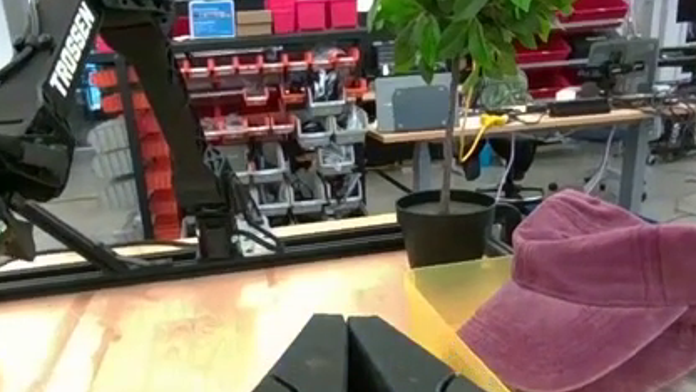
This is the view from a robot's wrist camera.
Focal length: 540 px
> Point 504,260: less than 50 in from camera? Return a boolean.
True
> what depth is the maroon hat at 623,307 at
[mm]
387 mm
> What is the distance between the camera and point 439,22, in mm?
565 mm
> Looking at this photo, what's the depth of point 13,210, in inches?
13.4 in
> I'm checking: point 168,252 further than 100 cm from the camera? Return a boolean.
False
